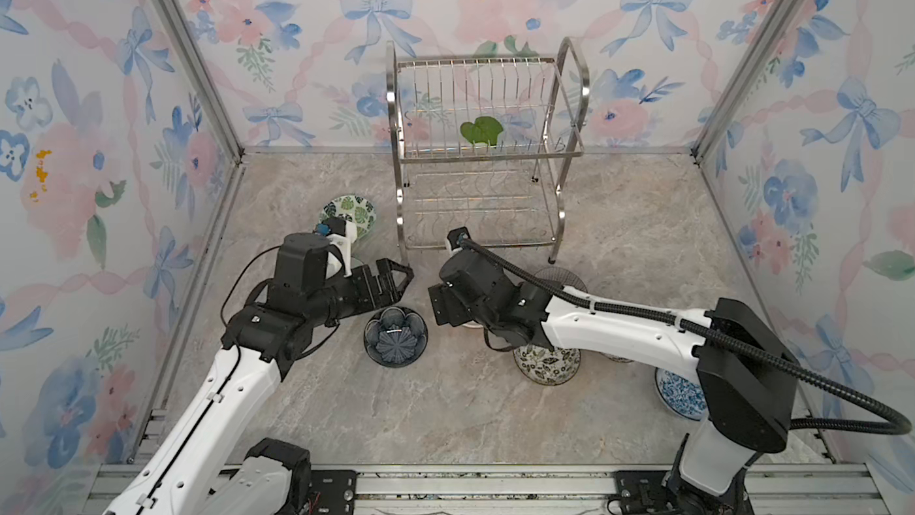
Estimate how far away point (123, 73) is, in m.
0.839
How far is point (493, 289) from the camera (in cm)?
65.1
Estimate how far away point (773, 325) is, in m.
0.991
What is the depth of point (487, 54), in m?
1.064
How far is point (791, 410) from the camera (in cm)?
46.4
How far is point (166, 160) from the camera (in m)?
0.980
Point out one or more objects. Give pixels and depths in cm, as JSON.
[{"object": "stainless steel dish rack", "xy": [479, 142], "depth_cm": 85.7}, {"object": "dark blue flower bowl", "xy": [395, 336], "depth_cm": 90.8}, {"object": "green leaf-shaped dish", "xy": [484, 130], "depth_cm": 88.1}]
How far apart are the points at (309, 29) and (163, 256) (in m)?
0.543
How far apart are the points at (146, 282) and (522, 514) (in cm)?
75.8
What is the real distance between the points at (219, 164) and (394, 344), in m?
0.661
